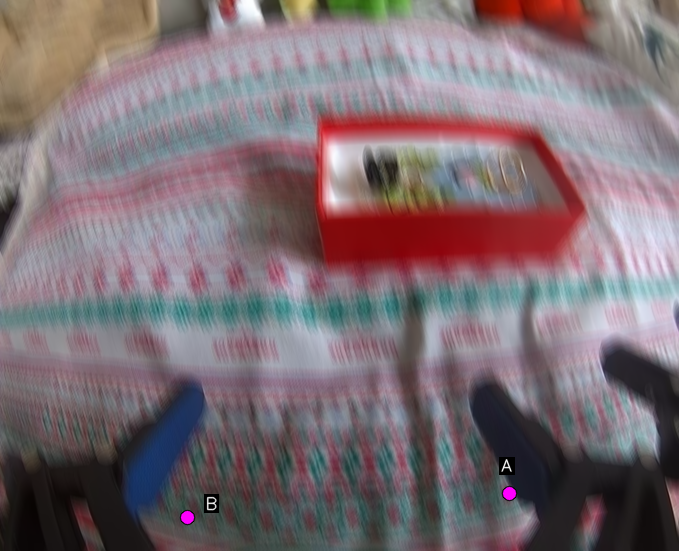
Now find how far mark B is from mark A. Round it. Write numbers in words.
Nineteen centimetres

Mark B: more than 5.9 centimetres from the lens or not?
Yes

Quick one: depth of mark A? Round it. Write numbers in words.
Thirteen centimetres

